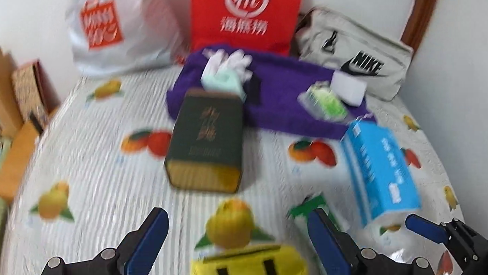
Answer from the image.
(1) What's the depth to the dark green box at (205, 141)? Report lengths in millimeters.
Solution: 217 mm
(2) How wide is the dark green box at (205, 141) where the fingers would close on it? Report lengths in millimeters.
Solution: 77 mm
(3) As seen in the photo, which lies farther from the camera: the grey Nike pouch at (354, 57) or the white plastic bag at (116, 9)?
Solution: The grey Nike pouch
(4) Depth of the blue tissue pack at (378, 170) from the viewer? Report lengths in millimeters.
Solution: 233 mm
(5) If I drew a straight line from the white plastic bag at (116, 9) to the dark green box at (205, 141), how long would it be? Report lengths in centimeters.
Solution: 29.1 cm
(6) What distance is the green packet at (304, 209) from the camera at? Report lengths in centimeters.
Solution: 23.5 cm
